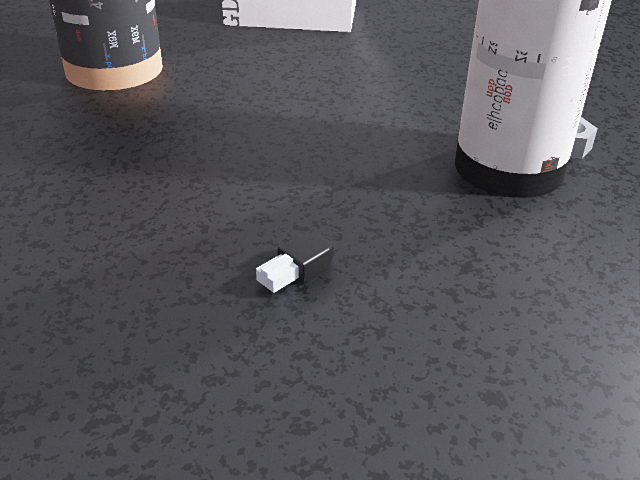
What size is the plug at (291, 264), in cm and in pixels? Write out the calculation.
Actual size ≈ 3.8 cm
Edge pixels: (260, 282), (330, 242)
Size in pixels = √((330 - 260)² + (282 - 242)²) = 81 px
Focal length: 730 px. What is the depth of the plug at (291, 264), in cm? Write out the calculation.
Depth = focal length × actual size / size in pixels = 730 × 3.8 / 81 = 34.2 cm
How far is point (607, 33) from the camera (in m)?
0.562
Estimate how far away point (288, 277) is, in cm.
31.9
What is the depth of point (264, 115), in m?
0.449
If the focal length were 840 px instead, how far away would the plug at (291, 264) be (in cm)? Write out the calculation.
Depth = focal length × actual size / size in pixels = 840 × 3.8 / 81 = 39.4 cm
